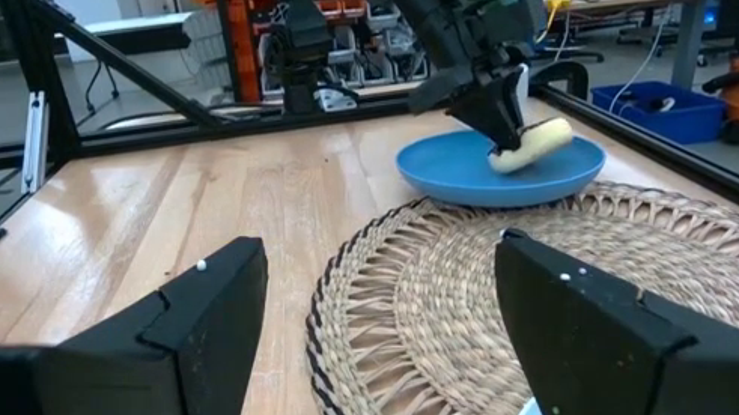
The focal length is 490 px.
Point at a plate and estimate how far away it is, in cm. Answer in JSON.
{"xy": [443, 163], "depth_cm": 53.0}
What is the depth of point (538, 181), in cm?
46.9
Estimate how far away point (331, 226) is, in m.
0.465
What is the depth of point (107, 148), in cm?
73.9
